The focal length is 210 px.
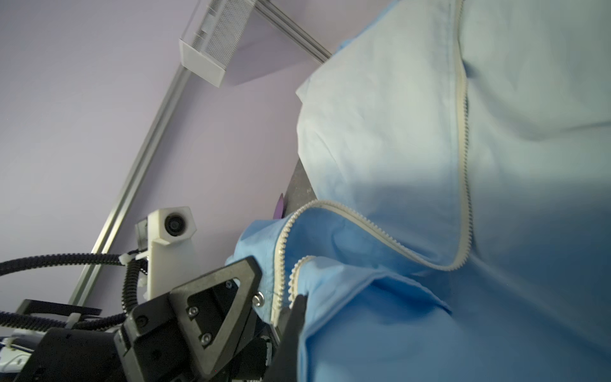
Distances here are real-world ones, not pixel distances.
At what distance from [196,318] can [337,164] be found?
22.6 cm

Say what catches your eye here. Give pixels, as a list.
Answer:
- zipper teeth (290,281)

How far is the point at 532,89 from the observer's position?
16.4cm

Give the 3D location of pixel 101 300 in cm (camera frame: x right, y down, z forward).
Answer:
(-51.9, 27.3, 53.8)

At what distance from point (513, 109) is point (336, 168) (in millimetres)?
189

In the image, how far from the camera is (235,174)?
670 mm

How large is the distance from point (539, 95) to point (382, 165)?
0.442 feet

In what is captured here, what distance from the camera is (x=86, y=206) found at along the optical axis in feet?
1.728

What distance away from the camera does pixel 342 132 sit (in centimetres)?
29.4

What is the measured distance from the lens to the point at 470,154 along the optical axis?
0.630 feet

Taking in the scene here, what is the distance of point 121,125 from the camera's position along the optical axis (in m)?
0.545

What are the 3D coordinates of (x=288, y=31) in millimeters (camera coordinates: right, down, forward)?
(-67, -466, 701)

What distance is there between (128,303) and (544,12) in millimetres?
388

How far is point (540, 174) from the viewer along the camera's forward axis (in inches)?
5.91

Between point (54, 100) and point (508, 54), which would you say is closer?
point (508, 54)

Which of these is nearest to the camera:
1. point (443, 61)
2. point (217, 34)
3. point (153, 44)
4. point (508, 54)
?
point (508, 54)

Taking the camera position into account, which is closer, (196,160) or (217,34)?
(217,34)

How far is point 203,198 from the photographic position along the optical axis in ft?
2.084
